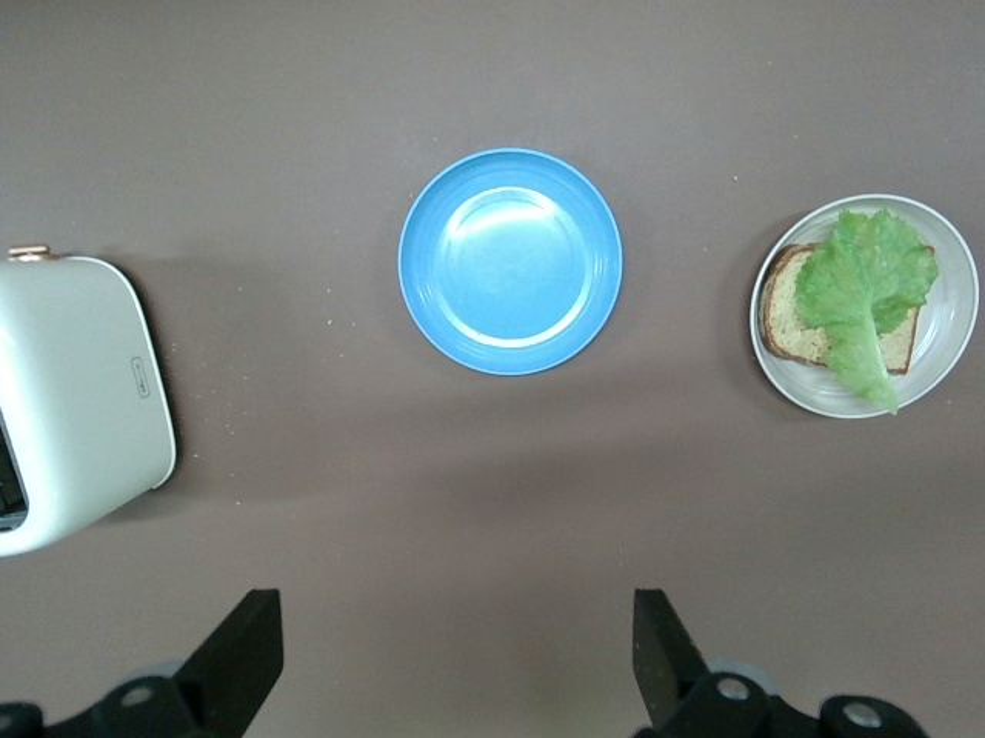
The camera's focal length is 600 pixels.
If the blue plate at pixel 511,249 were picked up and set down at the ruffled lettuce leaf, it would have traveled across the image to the right.
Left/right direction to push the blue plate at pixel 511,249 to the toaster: left.
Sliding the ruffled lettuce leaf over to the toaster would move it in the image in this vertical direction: down.
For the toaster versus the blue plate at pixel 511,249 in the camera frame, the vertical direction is down.
